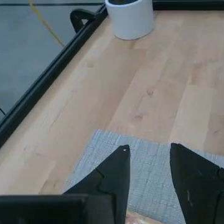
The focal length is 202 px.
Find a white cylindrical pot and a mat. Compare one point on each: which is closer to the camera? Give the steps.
White cylindrical pot: pixel (129, 18), depth ~ 39.5 cm
Mat: pixel (146, 162), depth ~ 25.8 cm
Depths: 25.8 < 39.5
Closer to the camera: mat
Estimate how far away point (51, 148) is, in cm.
30.2
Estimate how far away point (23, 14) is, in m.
2.817
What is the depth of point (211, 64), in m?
0.342
